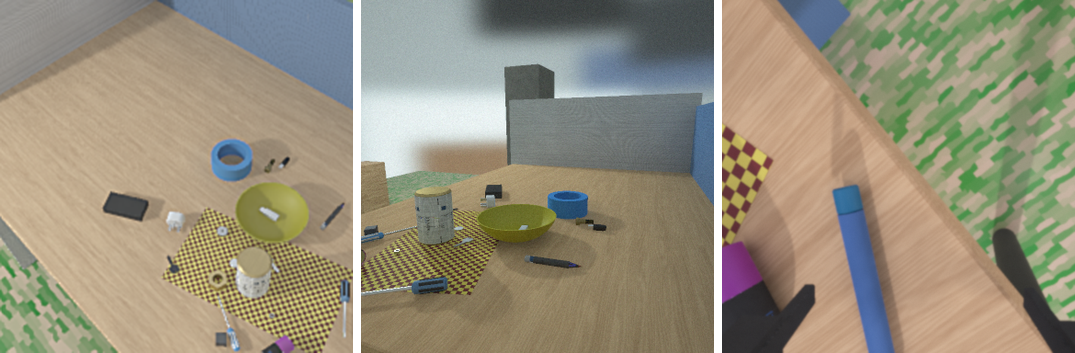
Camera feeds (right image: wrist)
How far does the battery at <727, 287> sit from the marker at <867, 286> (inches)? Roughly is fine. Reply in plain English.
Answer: The marker at <867, 286> and the battery at <727, 287> are 3 inches apart.
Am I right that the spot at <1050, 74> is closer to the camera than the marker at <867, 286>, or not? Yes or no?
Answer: No
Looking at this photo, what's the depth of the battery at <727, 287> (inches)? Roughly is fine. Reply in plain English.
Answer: The distance between the lens and the battery at <727, 287> is 6 inches.
